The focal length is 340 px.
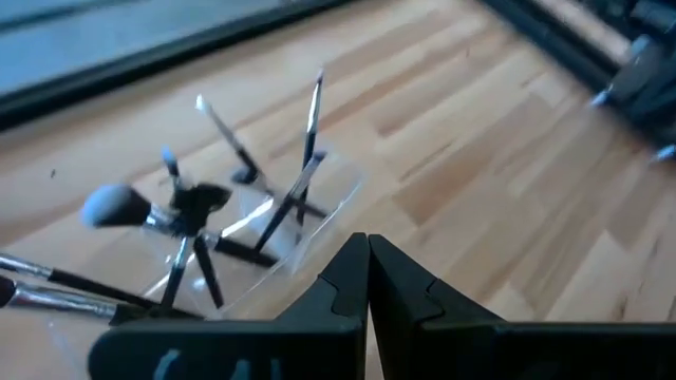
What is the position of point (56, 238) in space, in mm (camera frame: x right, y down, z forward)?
(-209, 33, 249)

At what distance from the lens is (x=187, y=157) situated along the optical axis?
302 millimetres

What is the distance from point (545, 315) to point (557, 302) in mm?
20

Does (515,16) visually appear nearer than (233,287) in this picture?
No

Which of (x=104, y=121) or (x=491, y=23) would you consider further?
(x=491, y=23)

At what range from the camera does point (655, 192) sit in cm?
41.2

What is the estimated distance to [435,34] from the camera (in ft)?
1.534

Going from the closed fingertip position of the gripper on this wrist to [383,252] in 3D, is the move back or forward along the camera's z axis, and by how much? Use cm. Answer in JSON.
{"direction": "back", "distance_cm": 1.9}

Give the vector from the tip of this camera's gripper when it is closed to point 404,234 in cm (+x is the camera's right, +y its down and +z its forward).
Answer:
(4.8, 1.9, 20.2)

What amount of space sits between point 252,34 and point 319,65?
3.27 inches

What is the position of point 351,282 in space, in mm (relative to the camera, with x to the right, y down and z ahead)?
(2, 19, 72)

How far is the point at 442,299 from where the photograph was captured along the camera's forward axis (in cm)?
6.5

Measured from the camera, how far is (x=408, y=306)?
2.54 inches

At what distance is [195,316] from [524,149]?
1.250ft

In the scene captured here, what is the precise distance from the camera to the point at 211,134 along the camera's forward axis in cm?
31.9

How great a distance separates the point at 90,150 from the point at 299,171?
0.177 m

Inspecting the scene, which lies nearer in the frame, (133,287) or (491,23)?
(133,287)

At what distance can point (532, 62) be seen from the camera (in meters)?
0.485

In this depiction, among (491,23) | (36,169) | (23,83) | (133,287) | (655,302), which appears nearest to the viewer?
(133,287)

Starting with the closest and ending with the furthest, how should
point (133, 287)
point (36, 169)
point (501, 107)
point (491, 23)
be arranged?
point (133, 287)
point (36, 169)
point (501, 107)
point (491, 23)

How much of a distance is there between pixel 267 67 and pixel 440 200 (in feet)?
0.765

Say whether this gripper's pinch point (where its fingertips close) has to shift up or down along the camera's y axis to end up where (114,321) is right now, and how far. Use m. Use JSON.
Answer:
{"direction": "down", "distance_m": 0.048}

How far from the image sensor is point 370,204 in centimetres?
32.0

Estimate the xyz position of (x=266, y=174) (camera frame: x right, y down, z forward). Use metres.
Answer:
(-0.067, -0.017, 0.311)

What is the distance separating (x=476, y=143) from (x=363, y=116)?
0.437 feet

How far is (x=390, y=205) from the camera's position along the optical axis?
32.4 cm

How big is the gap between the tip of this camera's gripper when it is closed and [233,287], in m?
0.183
